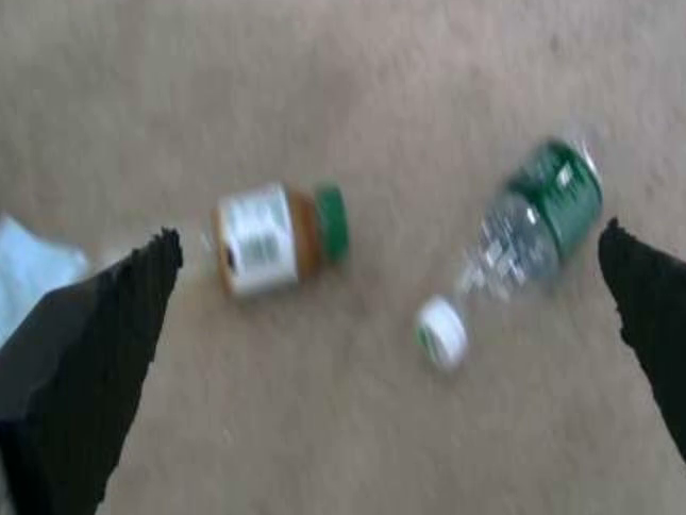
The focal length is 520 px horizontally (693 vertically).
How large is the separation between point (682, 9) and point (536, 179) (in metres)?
0.292

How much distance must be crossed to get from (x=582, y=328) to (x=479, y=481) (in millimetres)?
119

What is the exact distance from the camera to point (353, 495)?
334mm

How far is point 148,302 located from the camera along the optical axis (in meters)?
0.109

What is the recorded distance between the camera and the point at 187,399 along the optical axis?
0.363 m

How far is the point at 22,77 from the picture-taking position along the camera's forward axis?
1.635 ft

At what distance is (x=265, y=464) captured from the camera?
1.126ft

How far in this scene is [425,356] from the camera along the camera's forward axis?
0.371 meters

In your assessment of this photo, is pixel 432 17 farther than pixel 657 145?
Yes

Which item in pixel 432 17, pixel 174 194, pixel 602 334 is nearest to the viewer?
pixel 602 334

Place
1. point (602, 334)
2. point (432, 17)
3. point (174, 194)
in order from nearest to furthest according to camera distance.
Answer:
point (602, 334)
point (174, 194)
point (432, 17)

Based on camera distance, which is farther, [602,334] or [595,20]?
[595,20]

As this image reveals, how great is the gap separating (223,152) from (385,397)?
0.710 ft

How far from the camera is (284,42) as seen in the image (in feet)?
1.666

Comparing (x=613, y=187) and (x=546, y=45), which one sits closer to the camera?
(x=613, y=187)

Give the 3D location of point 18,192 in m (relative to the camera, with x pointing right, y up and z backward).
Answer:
(-0.277, 0.042, -0.442)

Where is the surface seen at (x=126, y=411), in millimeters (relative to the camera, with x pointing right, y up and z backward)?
(-40, -21, -97)

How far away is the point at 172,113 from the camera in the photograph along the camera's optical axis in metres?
0.474

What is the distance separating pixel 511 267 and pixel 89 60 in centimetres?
42.0

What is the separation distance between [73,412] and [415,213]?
0.360m

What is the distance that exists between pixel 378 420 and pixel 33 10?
0.481m

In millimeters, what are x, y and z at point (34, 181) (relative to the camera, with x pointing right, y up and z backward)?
(-266, 49, -446)

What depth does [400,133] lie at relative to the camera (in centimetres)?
45.6
